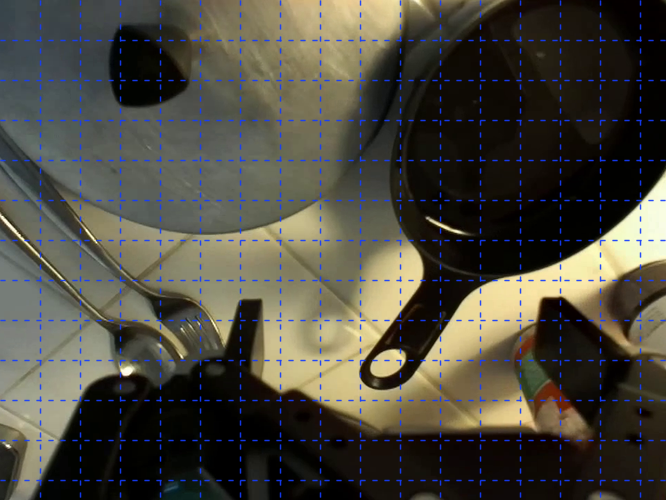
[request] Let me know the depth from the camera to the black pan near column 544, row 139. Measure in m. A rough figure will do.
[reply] Roughly 0.20 m from the viewpoint.
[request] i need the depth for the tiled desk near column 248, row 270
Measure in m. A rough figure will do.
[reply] 0.25 m from the camera.
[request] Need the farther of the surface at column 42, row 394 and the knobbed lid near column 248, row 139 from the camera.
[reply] The surface at column 42, row 394 is further away.
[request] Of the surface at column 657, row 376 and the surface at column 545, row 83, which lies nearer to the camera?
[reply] It looks like the surface at column 657, row 376 is nearer.
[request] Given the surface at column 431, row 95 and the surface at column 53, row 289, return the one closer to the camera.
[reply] Should be the surface at column 431, row 95.
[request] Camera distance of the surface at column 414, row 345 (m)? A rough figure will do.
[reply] Maybe 0.22 m.
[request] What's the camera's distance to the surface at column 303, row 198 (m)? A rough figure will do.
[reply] It's 0.20 m away.
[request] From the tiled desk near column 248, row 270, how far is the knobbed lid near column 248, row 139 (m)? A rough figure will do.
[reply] About 0.09 m.
